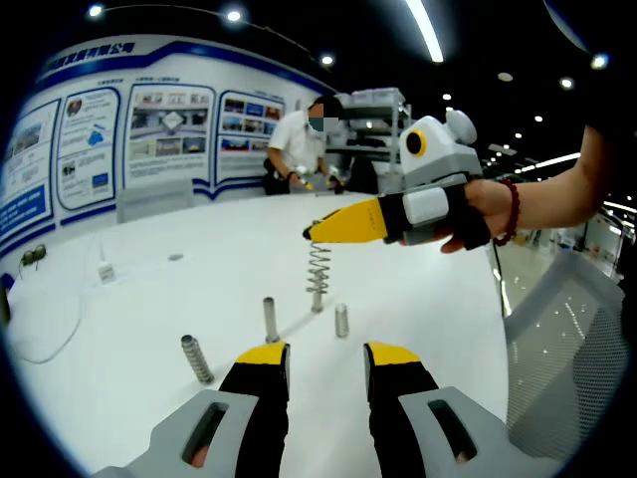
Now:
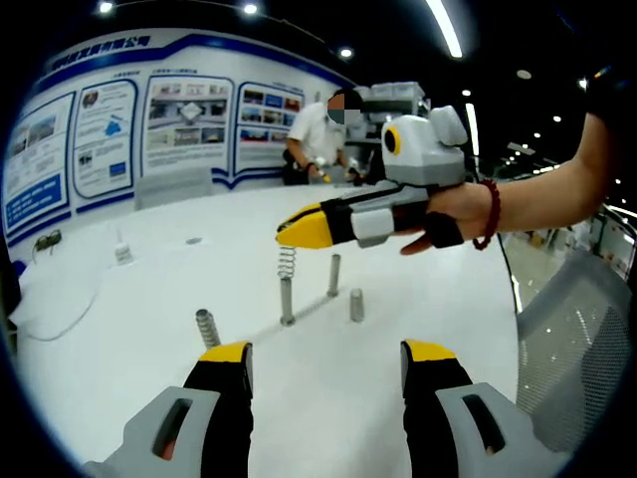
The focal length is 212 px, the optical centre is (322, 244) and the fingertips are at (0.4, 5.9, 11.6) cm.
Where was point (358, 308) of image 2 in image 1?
[344, 323]
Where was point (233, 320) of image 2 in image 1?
[219, 342]
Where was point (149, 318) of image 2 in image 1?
[137, 341]
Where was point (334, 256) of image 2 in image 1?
[319, 271]
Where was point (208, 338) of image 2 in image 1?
[195, 362]
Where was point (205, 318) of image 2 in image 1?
[190, 344]
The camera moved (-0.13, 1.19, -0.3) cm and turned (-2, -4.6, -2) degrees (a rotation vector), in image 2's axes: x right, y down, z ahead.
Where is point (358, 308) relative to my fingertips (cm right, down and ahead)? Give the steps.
Same point in image 1: (344, 323)
Lens distortion: small
Corrected for the turn = (344, 323) rotated by (2, 4.6, 2) degrees = (358, 317)
Disparity in y = 317 - 308 = 9 px, too small to triangulate
Depth by eye ≈ 24.7 cm
Right of the camera ≈ 4.4 cm
Down from the camera ≈ 7.8 cm
From the fingertips = (right, down, depth) - fingertips = (4.4, 7.8, 24.7) - (0.4, 5.9, 11.6) = (4.0, 1.9, 13.1) cm
Between the fingers? no
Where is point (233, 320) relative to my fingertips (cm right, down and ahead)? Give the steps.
Same point in image 1: (219, 342)
Lens distortion: too large to triangulate
Depth by eye ≈ 21.9 cm
Right of the camera ≈ -10.4 cm
Down from the camera ≈ 8.8 cm
From the fingertips = (right, down, depth) - fingertips = (-10.4, 8.8, 21.9) - (0.4, 5.9, 11.6) = (-10.8, 2.9, 10.3) cm
Between the fingers? no
